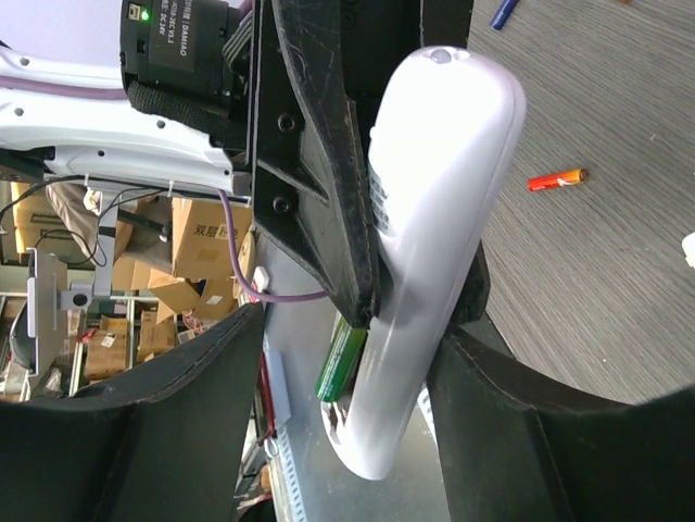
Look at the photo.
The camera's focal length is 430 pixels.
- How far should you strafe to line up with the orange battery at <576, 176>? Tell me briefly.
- Close to 15.9cm right.
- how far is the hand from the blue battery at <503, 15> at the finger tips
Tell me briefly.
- My estimate: 34.3cm.
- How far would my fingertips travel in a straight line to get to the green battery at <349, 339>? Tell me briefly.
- The gap is 1.6cm.
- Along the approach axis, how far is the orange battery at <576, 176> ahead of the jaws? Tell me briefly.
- 15.1cm ahead.
